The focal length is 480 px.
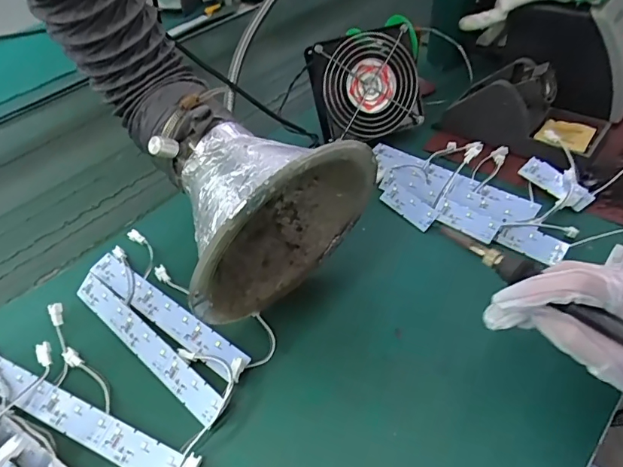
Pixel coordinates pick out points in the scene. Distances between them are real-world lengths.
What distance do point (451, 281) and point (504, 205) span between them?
4.07 inches

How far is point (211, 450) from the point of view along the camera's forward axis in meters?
0.34

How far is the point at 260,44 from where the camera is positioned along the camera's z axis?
3.482 ft

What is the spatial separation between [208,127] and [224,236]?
0.391 feet

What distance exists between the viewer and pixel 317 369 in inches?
15.38

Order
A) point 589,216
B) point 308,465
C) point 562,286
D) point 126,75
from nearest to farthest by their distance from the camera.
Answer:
point 562,286
point 308,465
point 126,75
point 589,216

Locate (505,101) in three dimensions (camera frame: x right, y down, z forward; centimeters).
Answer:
(21.9, -14.8, 53.5)

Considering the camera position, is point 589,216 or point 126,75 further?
point 589,216

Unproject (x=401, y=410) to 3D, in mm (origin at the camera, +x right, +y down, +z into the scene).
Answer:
(71, 141, 378)

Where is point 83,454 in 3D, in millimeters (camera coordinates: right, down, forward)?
(-166, 161, 347)

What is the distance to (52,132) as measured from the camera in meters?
0.67

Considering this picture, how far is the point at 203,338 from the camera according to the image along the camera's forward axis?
1.308 feet

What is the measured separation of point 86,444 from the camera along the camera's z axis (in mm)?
347

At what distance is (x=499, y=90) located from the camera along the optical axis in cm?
52.7

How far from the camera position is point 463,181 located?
1.684 feet

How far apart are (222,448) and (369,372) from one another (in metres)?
0.13

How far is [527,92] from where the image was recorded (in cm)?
52.7

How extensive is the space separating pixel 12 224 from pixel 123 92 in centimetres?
27.6

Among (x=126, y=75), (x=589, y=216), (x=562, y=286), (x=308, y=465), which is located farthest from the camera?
(x=589, y=216)

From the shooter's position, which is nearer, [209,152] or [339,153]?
[339,153]

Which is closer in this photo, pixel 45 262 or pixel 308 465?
pixel 308 465

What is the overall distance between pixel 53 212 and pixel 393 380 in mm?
432

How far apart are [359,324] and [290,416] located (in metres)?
0.10
